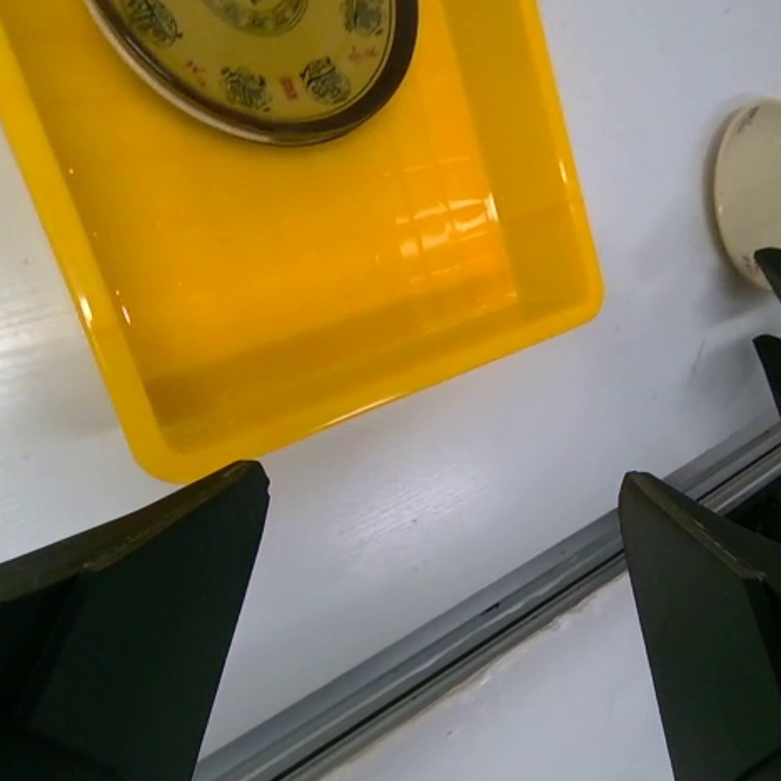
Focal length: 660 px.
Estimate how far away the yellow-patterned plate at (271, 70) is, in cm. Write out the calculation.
True span ≈ 12.2 cm
Opposite edges: (139, 71), (406, 71)
Apparent span = 406 − 139 = 267 px
Depth = focal length × true span ÷ apparent span = 660 × 12.2 ÷ 267 = 30.2 cm
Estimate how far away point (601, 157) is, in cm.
43.5
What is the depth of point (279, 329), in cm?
32.4
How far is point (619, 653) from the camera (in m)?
0.459
